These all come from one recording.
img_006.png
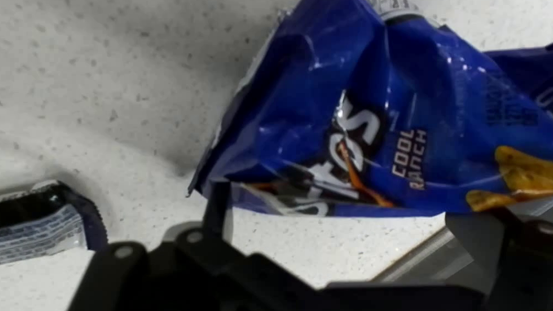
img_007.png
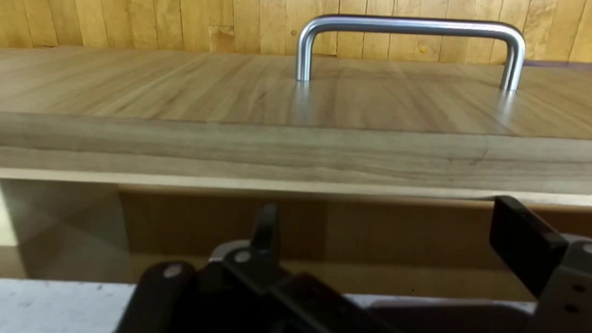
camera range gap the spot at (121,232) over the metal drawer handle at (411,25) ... 9 centimetres.
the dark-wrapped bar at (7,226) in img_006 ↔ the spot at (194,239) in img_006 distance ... 13 centimetres.
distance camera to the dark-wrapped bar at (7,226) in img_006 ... 19 centimetres.
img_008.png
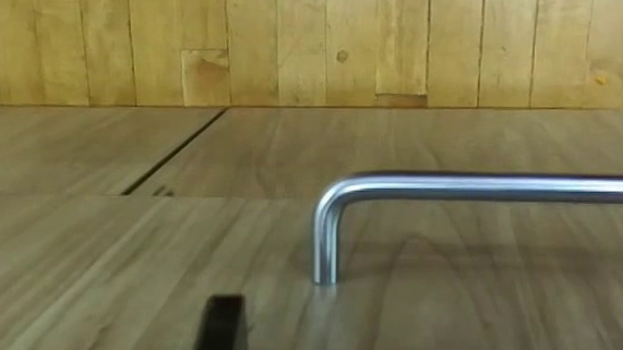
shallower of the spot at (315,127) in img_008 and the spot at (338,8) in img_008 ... The spot at (315,127) in img_008.
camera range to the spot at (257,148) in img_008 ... 69 centimetres.
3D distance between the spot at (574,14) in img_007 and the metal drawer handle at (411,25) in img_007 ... 88 centimetres.
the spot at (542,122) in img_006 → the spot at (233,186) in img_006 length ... 9 centimetres.
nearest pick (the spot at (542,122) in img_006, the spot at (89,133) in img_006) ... The spot at (542,122) in img_006.
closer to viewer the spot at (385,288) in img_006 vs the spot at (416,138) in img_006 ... The spot at (385,288) in img_006.
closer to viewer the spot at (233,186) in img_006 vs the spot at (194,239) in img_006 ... The spot at (194,239) in img_006.
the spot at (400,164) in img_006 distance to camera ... 12 centimetres.
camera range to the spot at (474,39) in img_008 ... 90 centimetres.
